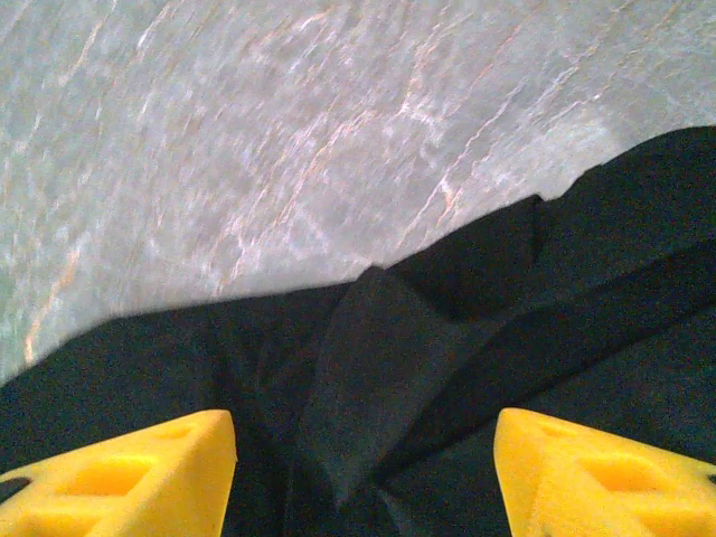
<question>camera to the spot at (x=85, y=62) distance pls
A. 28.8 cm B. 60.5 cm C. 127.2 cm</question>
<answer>A</answer>
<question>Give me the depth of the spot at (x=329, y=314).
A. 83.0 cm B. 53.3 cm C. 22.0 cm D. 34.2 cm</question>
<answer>C</answer>
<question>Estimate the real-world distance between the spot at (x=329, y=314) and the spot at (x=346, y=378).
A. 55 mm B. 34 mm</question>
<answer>B</answer>
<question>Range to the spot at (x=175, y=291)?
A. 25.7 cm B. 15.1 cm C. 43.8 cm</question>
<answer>A</answer>
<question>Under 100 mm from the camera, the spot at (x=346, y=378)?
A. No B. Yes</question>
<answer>A</answer>
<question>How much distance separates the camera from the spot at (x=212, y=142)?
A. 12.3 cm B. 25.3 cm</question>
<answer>B</answer>
